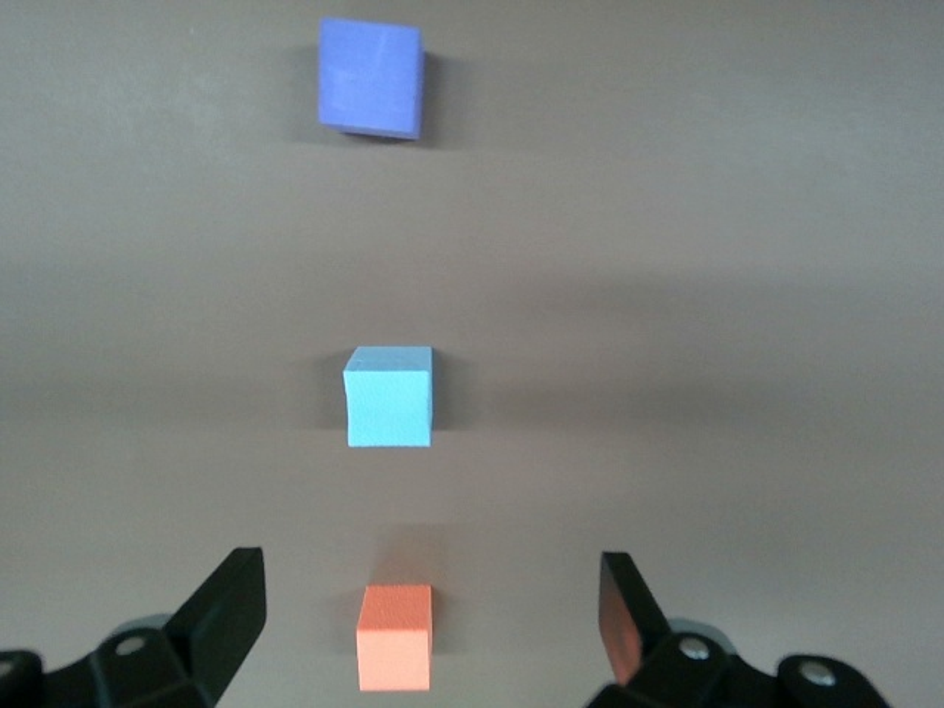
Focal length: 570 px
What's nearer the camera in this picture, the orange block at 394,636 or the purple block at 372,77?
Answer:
I'd say the purple block.
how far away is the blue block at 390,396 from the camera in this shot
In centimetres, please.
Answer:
Approximately 38.5 cm.
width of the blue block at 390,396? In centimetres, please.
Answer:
roughly 5.8 cm
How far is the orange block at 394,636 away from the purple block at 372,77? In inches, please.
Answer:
~16.9 in
